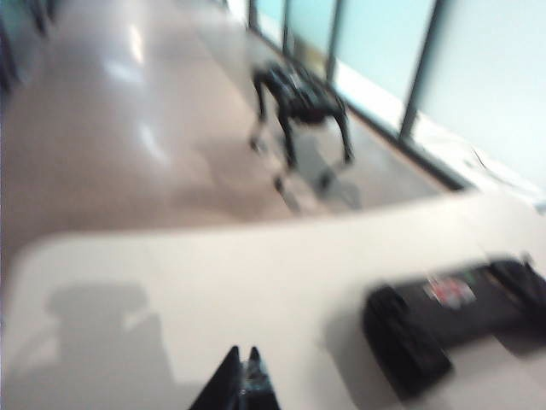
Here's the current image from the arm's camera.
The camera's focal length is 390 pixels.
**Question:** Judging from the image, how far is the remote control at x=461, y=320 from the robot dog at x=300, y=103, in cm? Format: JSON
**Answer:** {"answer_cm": 148.8}

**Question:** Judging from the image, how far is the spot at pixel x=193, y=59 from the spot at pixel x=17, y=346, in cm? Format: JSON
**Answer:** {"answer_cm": 388.2}

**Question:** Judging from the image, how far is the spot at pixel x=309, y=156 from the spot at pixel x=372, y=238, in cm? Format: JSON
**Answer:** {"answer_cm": 182.2}

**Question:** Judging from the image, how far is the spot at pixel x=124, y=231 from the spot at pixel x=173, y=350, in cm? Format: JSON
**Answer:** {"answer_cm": 139.3}

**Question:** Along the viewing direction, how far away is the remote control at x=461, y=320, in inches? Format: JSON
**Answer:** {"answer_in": 15.7}

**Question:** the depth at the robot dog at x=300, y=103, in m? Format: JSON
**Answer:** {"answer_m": 1.765}

